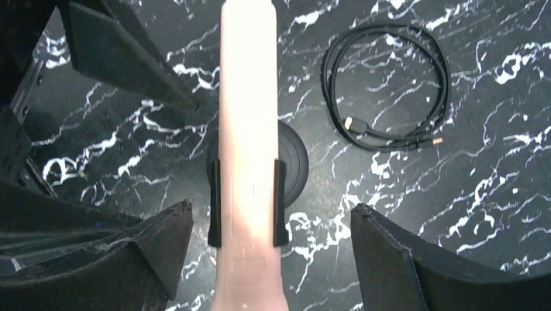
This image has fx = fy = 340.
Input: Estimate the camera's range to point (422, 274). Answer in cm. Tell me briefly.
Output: From where the picture was taken, point (422, 274) is about 7.2 centimetres away.
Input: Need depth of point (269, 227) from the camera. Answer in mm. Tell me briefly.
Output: The range from the camera to point (269, 227) is 171 millimetres.
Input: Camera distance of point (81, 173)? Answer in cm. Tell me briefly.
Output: The depth of point (81, 173) is 37.4 centimetres.
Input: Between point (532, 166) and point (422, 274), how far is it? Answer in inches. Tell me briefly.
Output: Taking depth into account, point (422, 274) and point (532, 166) are 17.0 inches apart.
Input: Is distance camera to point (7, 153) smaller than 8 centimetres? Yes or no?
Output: No.
